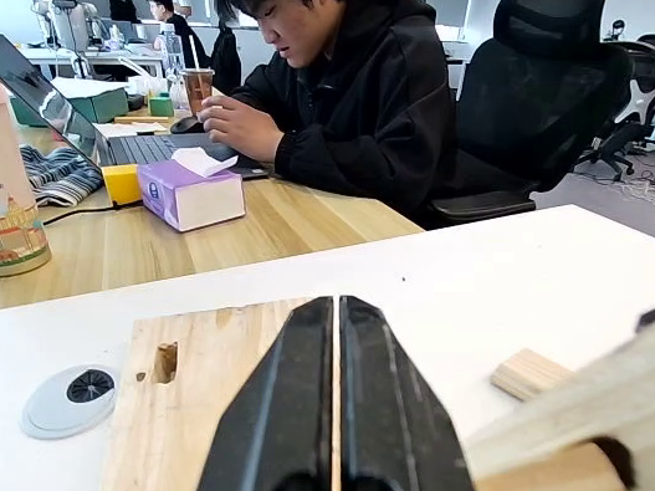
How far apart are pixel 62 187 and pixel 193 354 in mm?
405

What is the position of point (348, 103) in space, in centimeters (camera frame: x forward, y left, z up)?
(68.4, -3.7, 24.9)

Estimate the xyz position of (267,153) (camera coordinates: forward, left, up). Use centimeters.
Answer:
(62.0, 9.7, 14.8)

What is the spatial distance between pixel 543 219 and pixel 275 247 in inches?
13.60

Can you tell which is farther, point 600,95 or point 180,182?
point 600,95

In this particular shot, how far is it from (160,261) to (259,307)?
0.617 ft

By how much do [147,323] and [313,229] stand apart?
10.03 inches

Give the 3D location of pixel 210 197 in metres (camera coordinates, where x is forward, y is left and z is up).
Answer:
(0.437, 0.135, 0.055)

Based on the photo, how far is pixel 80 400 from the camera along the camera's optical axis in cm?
22.2

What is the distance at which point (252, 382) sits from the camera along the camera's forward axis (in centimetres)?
6.3

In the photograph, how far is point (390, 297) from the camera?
328 millimetres

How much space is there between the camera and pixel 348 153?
57.8cm

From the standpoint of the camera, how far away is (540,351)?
28.0 cm

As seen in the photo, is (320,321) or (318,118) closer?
(320,321)

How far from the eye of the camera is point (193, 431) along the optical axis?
166mm

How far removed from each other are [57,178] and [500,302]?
22.02 inches

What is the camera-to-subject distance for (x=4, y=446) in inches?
7.69

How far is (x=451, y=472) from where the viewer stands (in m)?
0.05

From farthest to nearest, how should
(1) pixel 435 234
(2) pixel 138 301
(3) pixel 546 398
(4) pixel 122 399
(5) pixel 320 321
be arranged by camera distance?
1. (1) pixel 435 234
2. (2) pixel 138 301
3. (4) pixel 122 399
4. (3) pixel 546 398
5. (5) pixel 320 321

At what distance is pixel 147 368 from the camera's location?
0.20 meters

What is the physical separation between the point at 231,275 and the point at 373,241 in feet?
0.52

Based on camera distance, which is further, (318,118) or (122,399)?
(318,118)

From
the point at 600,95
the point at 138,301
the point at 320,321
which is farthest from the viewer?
the point at 600,95
